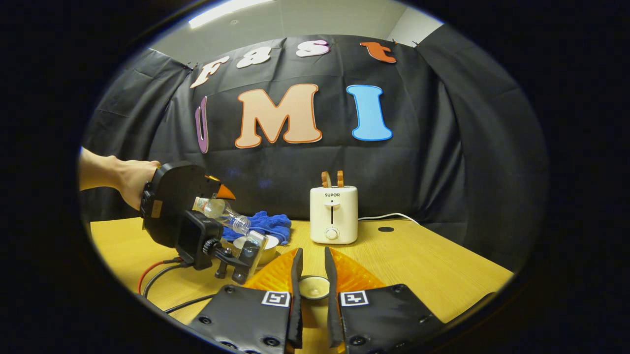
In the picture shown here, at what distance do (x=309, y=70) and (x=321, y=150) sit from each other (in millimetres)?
480

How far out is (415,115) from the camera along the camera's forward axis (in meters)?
0.526

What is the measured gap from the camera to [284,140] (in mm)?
609

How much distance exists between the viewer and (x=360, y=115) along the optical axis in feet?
1.871

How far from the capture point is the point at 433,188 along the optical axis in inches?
20.97

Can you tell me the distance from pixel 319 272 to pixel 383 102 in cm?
71.5

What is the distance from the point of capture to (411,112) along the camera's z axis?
52.9 cm

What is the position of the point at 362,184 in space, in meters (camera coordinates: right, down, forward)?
(0.182, 0.013, 0.592)

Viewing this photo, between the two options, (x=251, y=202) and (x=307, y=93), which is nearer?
(x=307, y=93)

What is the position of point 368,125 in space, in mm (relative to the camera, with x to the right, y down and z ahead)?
(213, -255, 567)

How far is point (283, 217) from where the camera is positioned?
1.739 feet

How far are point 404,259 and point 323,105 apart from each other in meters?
0.658

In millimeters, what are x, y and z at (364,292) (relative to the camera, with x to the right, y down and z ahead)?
(27, 69, 62)

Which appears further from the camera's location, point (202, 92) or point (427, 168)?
point (202, 92)

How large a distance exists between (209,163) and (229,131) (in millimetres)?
216

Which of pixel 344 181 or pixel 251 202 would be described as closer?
pixel 344 181

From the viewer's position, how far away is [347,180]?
60.3 centimetres

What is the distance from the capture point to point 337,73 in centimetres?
56.9

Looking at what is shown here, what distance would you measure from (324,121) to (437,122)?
525mm

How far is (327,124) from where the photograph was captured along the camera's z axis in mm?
591

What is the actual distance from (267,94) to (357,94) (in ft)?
1.318
